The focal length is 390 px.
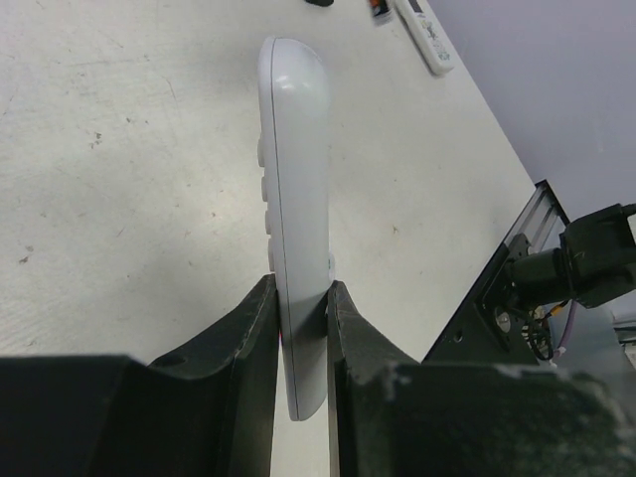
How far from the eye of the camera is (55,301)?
0.191 m

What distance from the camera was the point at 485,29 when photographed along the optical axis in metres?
0.645

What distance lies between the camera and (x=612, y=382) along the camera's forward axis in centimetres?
59.7

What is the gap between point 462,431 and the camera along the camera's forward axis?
3.1 cm

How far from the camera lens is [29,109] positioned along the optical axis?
8.36 inches

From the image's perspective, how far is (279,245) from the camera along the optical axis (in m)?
0.116

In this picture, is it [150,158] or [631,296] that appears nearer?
[150,158]

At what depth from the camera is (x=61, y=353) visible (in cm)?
18.5

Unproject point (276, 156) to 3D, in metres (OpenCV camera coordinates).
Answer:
(-0.010, -0.023, 0.102)

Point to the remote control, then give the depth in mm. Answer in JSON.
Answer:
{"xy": [292, 198], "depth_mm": 108}

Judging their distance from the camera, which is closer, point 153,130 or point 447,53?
point 153,130

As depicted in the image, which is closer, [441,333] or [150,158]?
[150,158]

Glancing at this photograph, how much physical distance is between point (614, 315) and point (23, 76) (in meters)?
0.892

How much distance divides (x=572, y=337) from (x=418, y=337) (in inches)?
13.91

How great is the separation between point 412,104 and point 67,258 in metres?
0.427

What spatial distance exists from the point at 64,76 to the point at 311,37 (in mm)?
255

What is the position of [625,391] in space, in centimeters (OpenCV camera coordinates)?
(49.4, 23.6, 61.6)

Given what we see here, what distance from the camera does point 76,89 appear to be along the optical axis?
0.232 m
